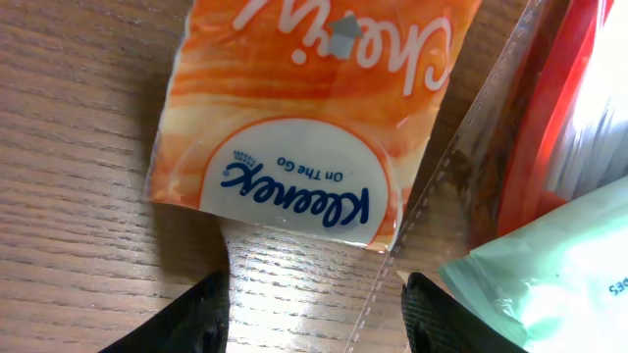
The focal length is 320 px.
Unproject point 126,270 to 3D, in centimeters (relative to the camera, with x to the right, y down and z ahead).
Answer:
(-5.6, 2.8, 9.3)

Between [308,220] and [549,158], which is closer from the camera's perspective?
[308,220]

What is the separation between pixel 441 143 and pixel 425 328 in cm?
5.3

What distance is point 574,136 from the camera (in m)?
0.086

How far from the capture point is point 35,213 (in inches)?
3.29

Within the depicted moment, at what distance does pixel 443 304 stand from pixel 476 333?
0.012 meters

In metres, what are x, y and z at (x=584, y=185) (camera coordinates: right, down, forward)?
(0.075, 0.003, 0.088)

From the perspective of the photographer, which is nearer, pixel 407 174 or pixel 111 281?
pixel 407 174

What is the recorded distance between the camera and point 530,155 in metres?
0.087

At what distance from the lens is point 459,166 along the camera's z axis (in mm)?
101

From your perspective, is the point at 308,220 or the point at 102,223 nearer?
the point at 308,220

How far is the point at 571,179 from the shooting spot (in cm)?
8.7

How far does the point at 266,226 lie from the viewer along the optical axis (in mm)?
64

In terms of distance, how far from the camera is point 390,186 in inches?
2.57

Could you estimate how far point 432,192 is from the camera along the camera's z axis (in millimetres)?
104

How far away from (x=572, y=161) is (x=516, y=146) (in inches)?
0.56

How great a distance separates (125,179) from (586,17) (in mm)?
126

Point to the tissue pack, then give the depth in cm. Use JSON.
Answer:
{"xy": [293, 108], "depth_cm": 5.6}
